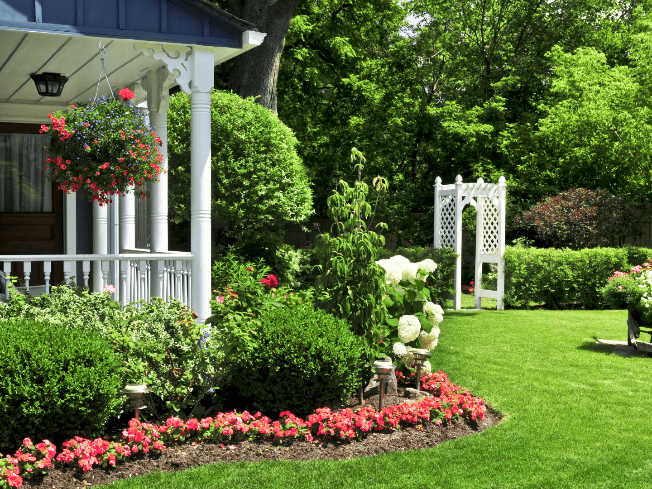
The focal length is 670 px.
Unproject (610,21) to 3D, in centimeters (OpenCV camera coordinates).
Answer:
(790, -621, 1870)

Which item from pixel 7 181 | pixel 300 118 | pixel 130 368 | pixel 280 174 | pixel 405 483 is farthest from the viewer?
pixel 300 118

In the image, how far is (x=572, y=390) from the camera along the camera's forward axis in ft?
19.4

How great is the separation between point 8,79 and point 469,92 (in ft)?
46.1

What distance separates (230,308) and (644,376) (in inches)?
159

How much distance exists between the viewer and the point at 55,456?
155 inches

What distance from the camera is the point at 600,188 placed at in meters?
15.4

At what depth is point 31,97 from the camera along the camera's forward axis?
8.18 meters

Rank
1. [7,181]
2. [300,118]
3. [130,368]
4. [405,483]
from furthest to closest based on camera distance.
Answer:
[300,118] > [7,181] > [130,368] > [405,483]

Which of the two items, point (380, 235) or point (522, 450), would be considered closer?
point (522, 450)

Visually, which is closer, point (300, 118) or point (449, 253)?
point (449, 253)

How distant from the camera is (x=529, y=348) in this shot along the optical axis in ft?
26.2

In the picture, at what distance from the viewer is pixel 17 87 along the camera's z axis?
25.1ft

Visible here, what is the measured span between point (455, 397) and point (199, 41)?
3.56 m

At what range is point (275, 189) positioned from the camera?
11.0 m

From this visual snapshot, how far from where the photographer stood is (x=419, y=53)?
62.5ft

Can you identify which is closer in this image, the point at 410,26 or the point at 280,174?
the point at 280,174

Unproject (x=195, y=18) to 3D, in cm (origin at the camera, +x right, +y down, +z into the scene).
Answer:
(-109, -189, 565)

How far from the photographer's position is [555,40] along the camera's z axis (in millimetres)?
18505

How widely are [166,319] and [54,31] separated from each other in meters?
2.36

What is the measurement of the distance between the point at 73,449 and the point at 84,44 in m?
3.49

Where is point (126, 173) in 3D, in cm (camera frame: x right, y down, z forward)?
(-159, -57, 540)

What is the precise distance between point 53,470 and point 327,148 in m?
14.9
